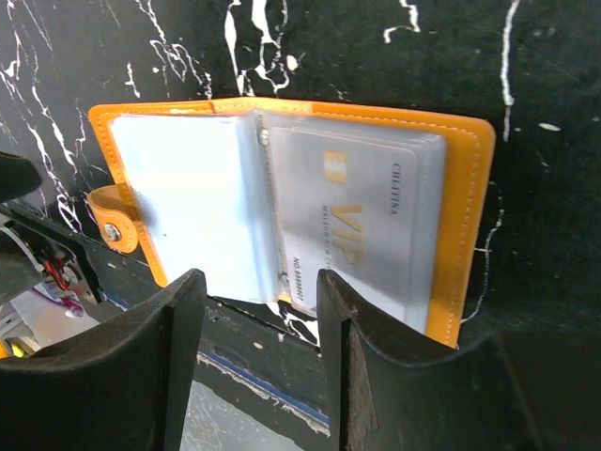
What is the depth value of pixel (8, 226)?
Approx. 38.4 cm.
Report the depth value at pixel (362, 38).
Approx. 12.2 cm.
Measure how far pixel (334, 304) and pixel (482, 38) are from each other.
Approx. 7.8 cm.
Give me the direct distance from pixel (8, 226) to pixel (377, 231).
Approx. 39.8 cm.
